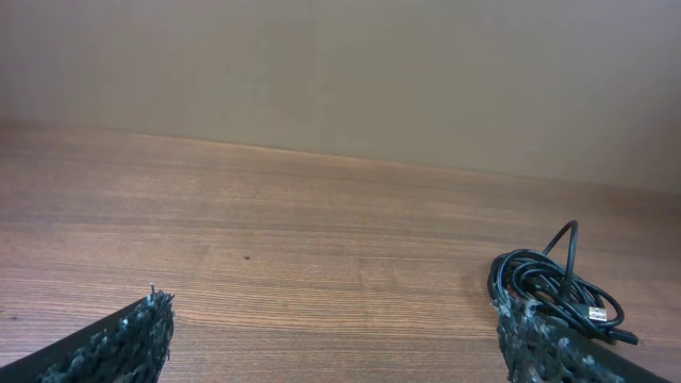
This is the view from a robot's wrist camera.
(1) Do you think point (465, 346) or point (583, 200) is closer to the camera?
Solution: point (465, 346)
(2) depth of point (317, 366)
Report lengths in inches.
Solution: about 10.6 inches
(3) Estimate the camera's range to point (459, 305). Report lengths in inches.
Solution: about 13.8 inches
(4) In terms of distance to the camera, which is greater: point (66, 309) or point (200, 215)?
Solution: point (200, 215)
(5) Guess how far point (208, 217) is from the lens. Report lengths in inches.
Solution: about 16.1 inches
